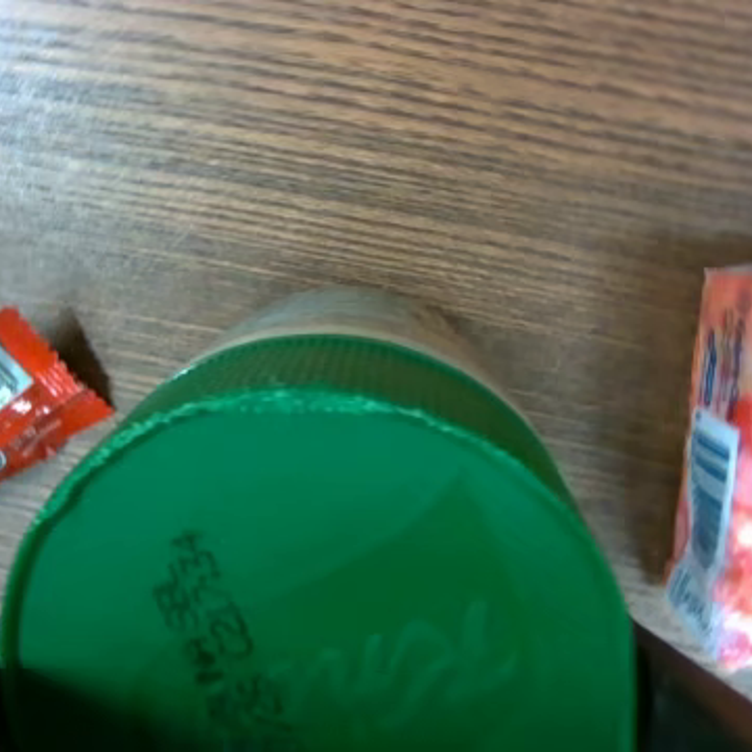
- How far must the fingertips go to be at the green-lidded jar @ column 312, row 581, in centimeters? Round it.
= 3
